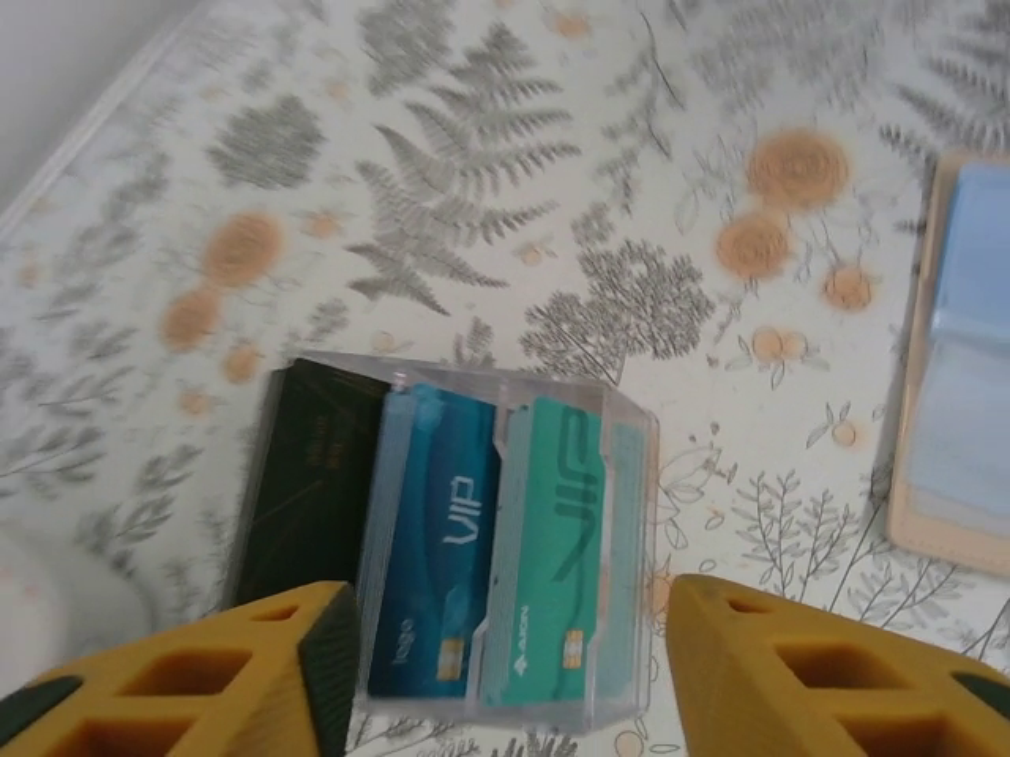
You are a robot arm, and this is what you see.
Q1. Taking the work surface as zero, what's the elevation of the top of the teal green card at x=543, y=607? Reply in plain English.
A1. The top of the teal green card at x=543, y=607 is 49 mm above the work surface.

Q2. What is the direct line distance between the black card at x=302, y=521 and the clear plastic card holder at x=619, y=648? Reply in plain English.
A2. distance from the black card at x=302, y=521 to the clear plastic card holder at x=619, y=648 is roughly 108 mm

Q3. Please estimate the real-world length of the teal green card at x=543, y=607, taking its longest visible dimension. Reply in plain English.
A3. Measured along its longest side, the teal green card at x=543, y=607 is about 90 mm.

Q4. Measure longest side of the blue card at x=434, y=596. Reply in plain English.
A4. The estimated length of the blue card at x=434, y=596 is 89 mm.

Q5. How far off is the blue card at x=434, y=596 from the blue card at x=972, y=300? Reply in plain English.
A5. The blue card at x=972, y=300 and the blue card at x=434, y=596 are 215 mm apart.

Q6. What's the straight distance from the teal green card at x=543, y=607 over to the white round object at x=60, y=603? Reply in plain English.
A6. Taking depth into account, the teal green card at x=543, y=607 and the white round object at x=60, y=603 are 166 mm apart.

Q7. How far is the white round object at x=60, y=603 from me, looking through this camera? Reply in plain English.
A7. Relative to the camera, the white round object at x=60, y=603 sits at a depth of 211 mm.

